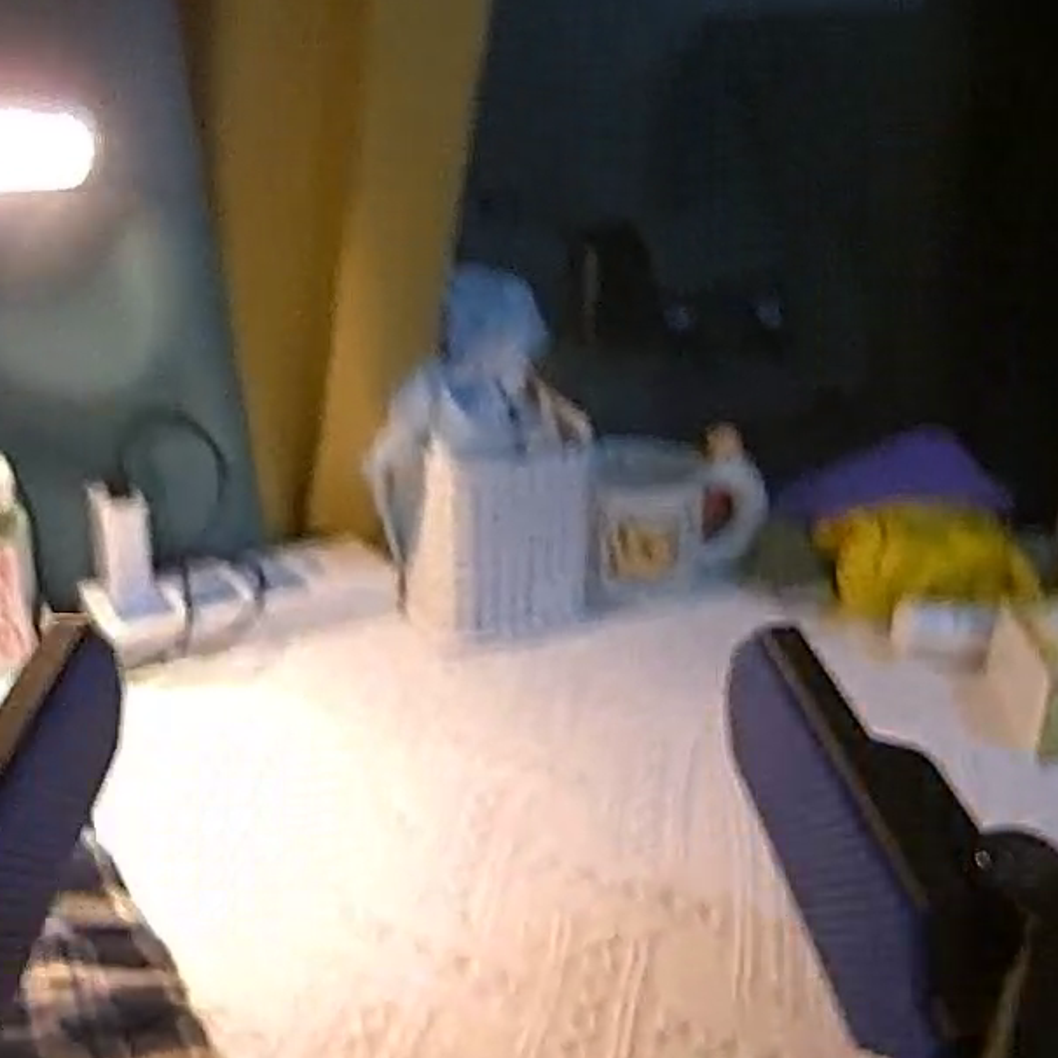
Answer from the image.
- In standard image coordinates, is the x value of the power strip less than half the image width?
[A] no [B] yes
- B
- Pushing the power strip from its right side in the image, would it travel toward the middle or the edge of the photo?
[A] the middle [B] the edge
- B
